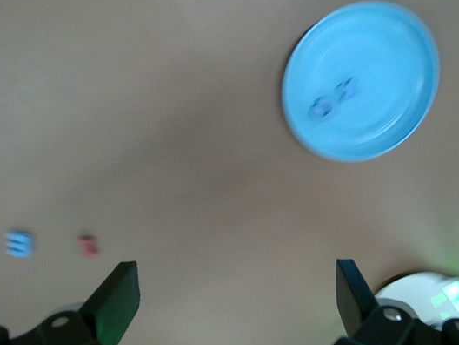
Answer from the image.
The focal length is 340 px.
Does the blue plate at pixel <415, 37> lie on the left-hand or right-hand side of the gripper?
The blue plate at pixel <415, 37>? right.

how far up or down should you move the gripper, in its own frame, to line up on the blue plate at pixel <415, 37>?
Just 6.3 inches up.

